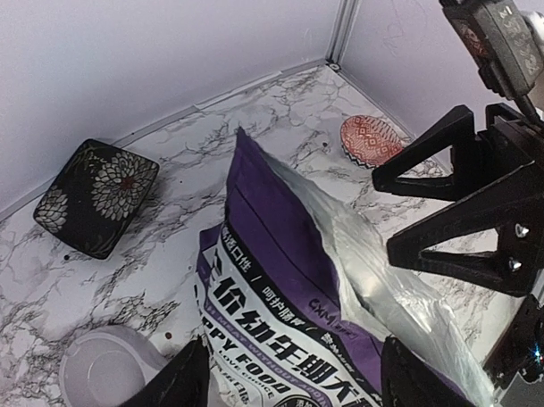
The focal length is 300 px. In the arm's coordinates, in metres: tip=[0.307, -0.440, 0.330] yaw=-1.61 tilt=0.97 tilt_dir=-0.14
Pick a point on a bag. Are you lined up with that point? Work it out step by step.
Bag: pixel (300, 294)
Going straight down, the gripper lands at: (268, 358)
Error right in the picture ≈ 0.015 m
Error up in the picture ≈ 0.039 m
Picture right, in the arm's axes = (cos(yaw), sin(yaw)) = (cos(-1.61), sin(-1.61)) = (-0.039, -0.999)
Picture up, in the arm's axes = (-sin(yaw), cos(yaw)) = (0.999, -0.039)
Move = error right × picture right + error up × picture up = 0.015 × (-0.039, -0.999) + 0.039 × (0.999, -0.039) = (0.038, -0.017) m
Target = tip + move = (0.307, -0.440) + (0.038, -0.017) = (0.345, -0.457) m
Length of the move = √(0.038² + (-0.017)²) = 0.042 m
Lined up (within 0.02 m)? 0.042 ≥ 0.02, so no
